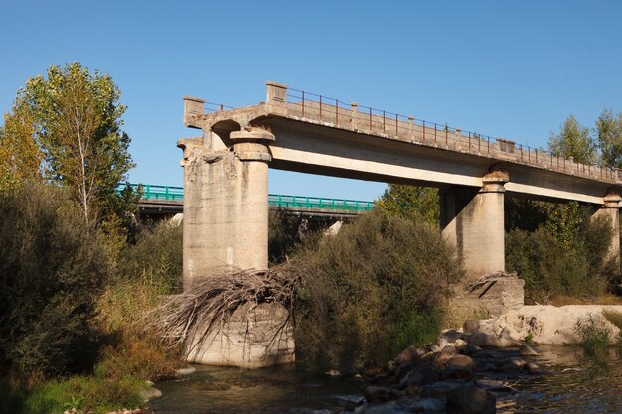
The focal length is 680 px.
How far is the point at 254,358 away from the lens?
19766mm

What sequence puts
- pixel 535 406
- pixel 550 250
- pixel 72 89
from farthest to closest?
pixel 550 250
pixel 72 89
pixel 535 406

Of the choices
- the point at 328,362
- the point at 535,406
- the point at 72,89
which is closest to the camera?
the point at 535,406

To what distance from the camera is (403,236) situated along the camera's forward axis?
23.9 m

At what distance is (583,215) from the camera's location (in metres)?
39.6

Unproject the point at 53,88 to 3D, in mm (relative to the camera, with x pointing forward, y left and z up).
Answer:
(30266, 11447, 5249)

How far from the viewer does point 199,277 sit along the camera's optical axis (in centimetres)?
2200

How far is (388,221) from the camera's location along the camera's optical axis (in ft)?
83.2

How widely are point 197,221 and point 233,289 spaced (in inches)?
131

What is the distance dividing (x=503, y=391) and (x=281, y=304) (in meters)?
7.08

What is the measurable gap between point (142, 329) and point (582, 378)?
11917 mm

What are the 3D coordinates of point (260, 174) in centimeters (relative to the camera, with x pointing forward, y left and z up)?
(2094, 154, 101)

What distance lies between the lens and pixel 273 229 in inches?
1291

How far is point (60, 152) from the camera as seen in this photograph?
2827cm

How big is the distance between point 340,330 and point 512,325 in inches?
375

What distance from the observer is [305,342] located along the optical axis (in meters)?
20.3

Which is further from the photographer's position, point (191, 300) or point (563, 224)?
point (563, 224)

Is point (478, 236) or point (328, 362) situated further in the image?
point (478, 236)

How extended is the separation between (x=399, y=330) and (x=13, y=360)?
11.5m

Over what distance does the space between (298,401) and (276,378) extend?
262 cm

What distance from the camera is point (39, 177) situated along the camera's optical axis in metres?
27.7

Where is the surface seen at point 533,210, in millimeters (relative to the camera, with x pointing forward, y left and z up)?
(41406, -13488, -241)

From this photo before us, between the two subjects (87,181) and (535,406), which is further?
(87,181)
